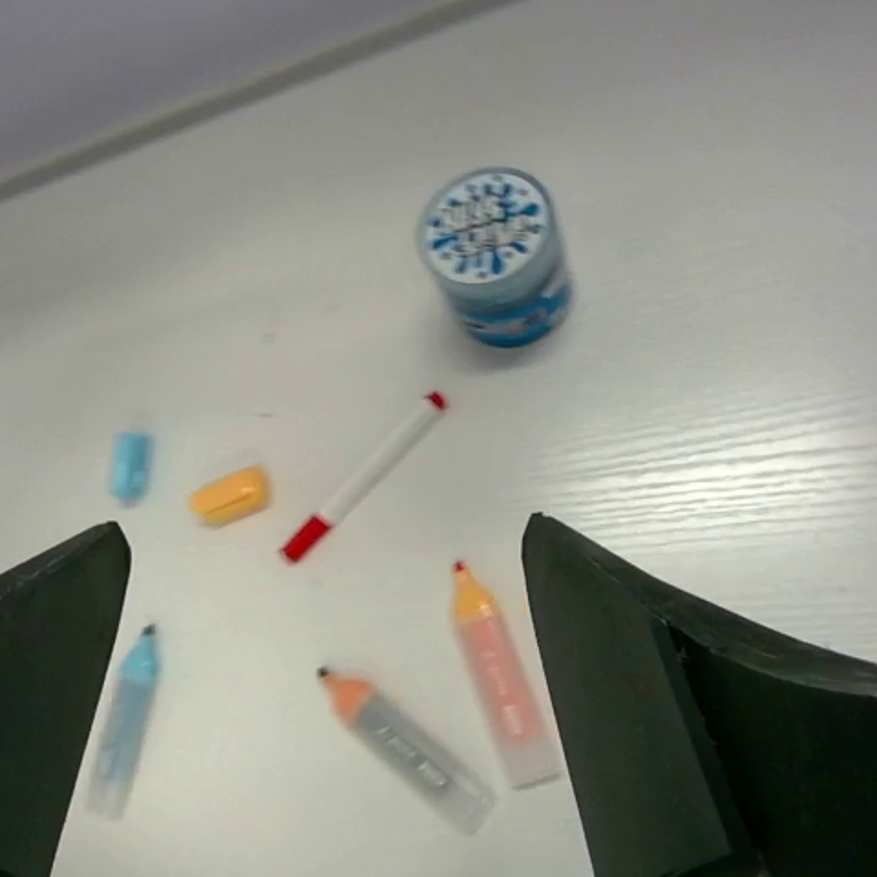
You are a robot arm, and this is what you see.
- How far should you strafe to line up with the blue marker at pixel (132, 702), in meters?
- Close to 0.117 m left.
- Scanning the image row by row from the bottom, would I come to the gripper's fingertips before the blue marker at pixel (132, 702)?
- No.
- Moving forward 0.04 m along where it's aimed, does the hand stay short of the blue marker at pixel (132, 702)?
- yes
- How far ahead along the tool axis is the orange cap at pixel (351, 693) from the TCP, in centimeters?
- Around 5.5 cm to go.
